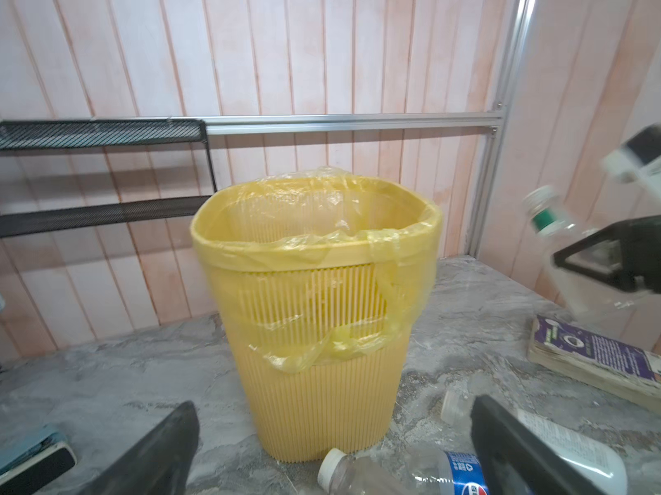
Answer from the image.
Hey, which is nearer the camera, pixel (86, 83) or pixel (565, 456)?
Pixel (565, 456)
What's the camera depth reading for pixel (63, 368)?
Approximately 50.9cm
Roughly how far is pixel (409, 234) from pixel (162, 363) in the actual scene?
Approximately 51.7cm
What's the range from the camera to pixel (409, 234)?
Approximately 22.4cm
